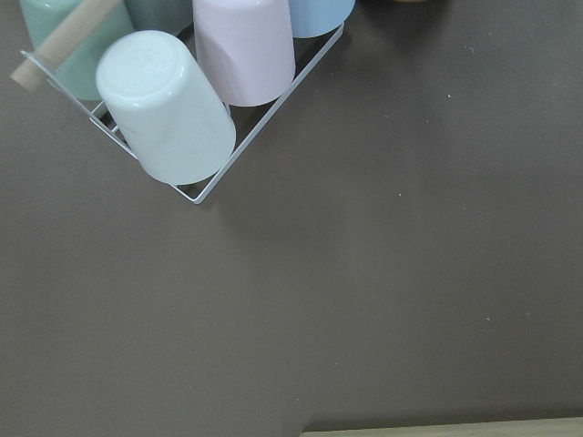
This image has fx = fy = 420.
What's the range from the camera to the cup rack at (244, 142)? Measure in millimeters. 394 millimeters
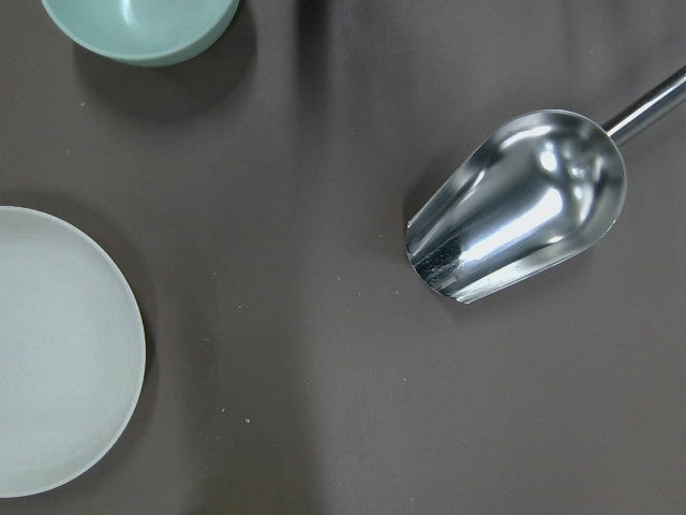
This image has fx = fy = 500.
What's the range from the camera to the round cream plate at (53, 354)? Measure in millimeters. 361 millimeters
